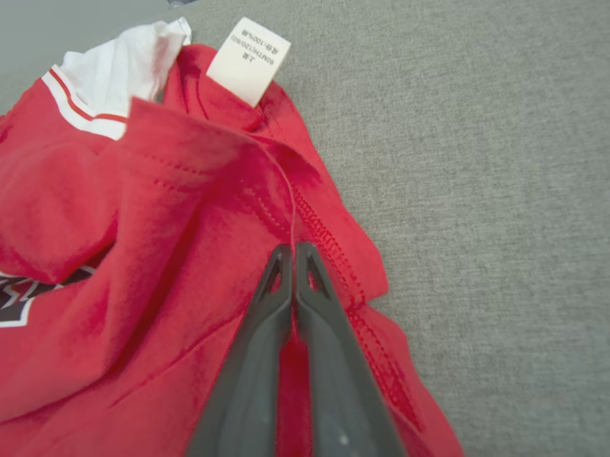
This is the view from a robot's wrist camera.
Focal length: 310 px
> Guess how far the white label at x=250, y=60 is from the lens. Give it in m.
0.14 metres, roughly.
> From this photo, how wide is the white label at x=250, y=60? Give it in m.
Something like 0.03 metres.
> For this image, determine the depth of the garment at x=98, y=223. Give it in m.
Depth: 0.13 metres.
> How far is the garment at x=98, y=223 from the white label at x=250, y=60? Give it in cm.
I'd say 10 centimetres.
